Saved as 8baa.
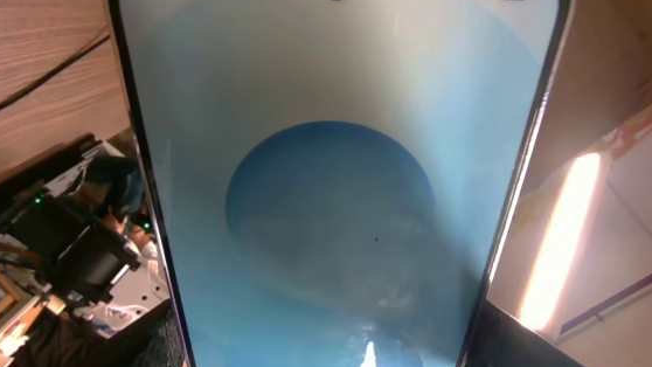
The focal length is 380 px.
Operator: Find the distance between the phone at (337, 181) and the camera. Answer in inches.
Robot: 2.8
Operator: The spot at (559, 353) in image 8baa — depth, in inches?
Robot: 2.5
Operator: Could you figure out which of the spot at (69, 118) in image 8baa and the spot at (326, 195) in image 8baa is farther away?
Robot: spot at (69, 118) in image 8baa
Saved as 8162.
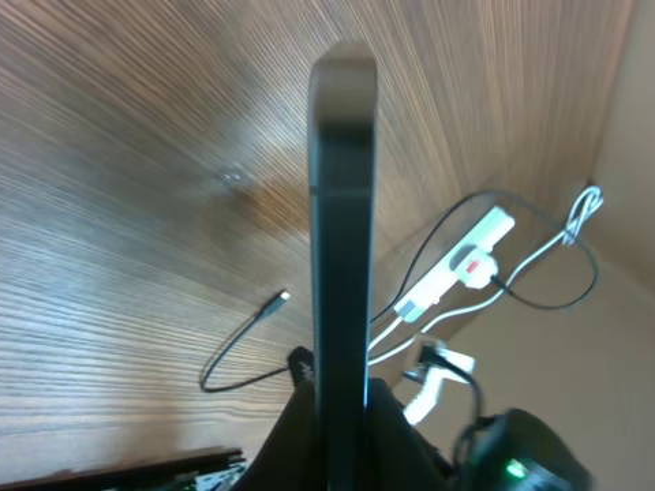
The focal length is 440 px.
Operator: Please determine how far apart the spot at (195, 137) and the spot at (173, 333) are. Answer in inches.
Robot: 7.6
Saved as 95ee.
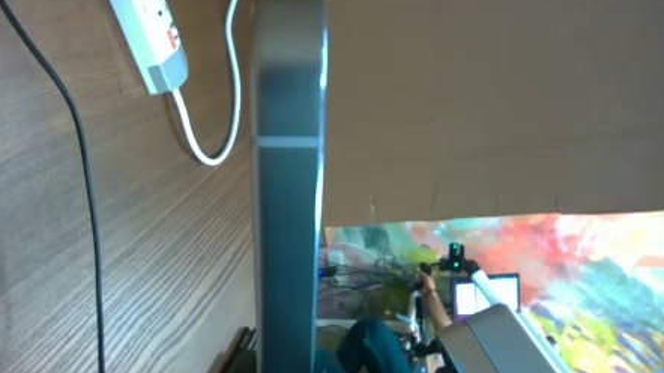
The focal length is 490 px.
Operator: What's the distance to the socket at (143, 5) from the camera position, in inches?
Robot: 17.4
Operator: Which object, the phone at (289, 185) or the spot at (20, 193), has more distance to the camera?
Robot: spot at (20, 193)
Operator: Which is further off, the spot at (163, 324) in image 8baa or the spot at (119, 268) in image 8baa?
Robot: spot at (119, 268) in image 8baa
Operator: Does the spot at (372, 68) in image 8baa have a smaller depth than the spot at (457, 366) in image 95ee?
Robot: yes
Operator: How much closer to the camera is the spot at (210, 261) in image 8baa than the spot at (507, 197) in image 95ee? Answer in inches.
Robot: 32.1
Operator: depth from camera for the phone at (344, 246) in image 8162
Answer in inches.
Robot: 2.4
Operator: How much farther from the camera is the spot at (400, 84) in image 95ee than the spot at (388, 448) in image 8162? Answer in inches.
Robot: 31.0
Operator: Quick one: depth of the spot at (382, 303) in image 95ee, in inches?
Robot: 99.5
